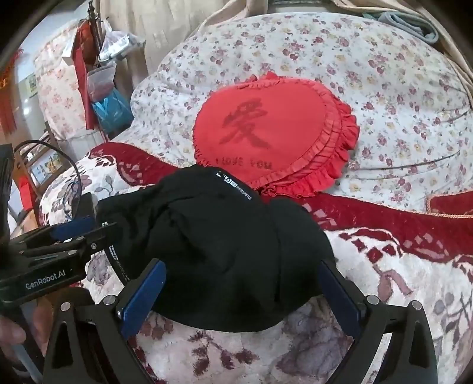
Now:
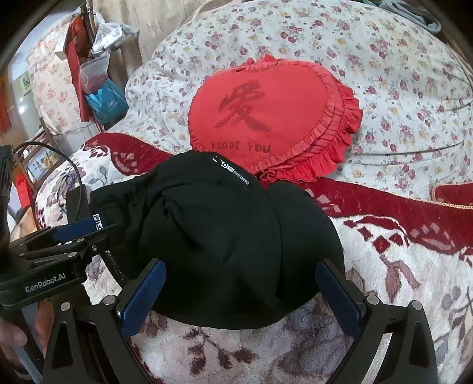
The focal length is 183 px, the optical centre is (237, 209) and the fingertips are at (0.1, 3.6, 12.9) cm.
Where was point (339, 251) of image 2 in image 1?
[333, 262]
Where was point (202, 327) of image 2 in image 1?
[206, 330]
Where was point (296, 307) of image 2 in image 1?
[293, 312]
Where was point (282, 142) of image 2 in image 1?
[283, 159]
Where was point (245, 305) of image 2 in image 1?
[246, 310]
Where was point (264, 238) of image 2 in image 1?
[265, 250]
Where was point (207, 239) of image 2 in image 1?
[211, 249]
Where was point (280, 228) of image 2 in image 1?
[279, 241]
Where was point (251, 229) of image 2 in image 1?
[252, 242]
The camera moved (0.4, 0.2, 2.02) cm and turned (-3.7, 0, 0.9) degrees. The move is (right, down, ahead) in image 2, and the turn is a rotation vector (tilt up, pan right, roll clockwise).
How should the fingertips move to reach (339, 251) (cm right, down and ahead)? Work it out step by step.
In image 1: (333, 262)
Lens distortion: too large to triangulate
Depth by eye: about 15.0 cm
Right of the camera: about 9.6 cm
Down from the camera: about 4.0 cm
Offset = (right, down, depth) - fingertips = (9.6, 4.0, 15.0) - (0.1, 3.6, 12.9) = (9.5, 0.4, 2.1) cm
Between the fingers? no
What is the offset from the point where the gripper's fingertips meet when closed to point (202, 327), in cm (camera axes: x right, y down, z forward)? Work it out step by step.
In image 1: (206, 330)
Lens distortion: too large to triangulate
Depth by eye: about 17.1 cm
Right of the camera: about -4.0 cm
Down from the camera: about 13.2 cm
Offset = (right, down, depth) - fingertips = (-4.0, 13.2, 17.1) - (0.1, 3.6, 12.9) = (-4.1, 9.6, 4.2) cm
Between the fingers? no
